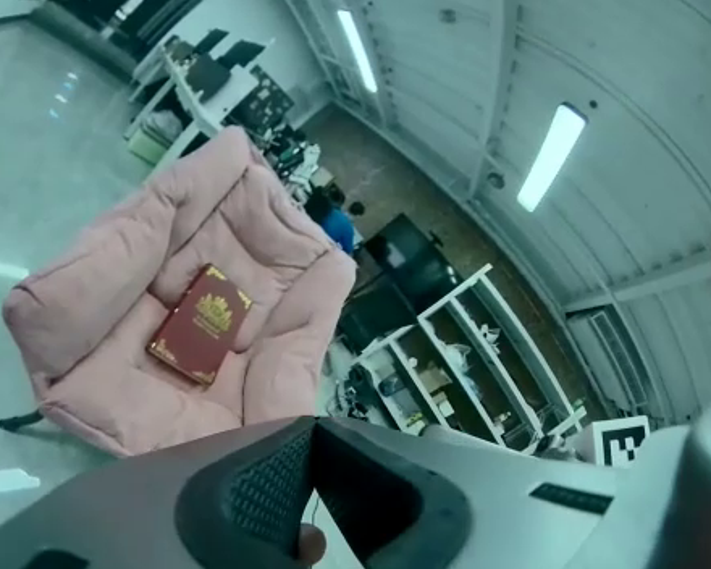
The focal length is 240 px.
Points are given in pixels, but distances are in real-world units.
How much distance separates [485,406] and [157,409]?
332.3 centimetres

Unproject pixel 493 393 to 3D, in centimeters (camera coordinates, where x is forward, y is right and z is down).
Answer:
(272.0, 172.4, 129.7)

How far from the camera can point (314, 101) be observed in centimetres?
421.1

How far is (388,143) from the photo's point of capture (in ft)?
13.135

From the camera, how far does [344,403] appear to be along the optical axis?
6.093 ft

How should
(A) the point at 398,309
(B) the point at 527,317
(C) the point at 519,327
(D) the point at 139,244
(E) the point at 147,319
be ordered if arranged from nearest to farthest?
(D) the point at 139,244 < (E) the point at 147,319 < (A) the point at 398,309 < (C) the point at 519,327 < (B) the point at 527,317

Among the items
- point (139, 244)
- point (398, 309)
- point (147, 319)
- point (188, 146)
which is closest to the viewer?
point (139, 244)

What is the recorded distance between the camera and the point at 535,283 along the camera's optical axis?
9.651 ft

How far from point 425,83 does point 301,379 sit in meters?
3.581

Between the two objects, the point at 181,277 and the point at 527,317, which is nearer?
the point at 181,277

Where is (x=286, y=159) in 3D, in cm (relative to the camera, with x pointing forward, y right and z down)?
(194.1, -56.4, -109.7)

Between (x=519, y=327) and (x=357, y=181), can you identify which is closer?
(x=519, y=327)

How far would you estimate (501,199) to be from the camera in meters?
3.021

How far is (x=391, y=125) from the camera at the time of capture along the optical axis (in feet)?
13.060

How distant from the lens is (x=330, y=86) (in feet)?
13.500

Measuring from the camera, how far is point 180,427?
1.141 feet

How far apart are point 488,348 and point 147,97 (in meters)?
4.975

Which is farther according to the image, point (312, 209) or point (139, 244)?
point (312, 209)

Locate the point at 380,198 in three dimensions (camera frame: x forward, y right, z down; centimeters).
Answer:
(379.0, 41.3, -135.7)

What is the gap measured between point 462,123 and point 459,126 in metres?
0.076

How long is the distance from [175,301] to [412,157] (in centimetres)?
409.0

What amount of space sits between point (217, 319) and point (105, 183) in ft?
5.284

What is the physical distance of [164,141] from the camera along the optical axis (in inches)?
61.38
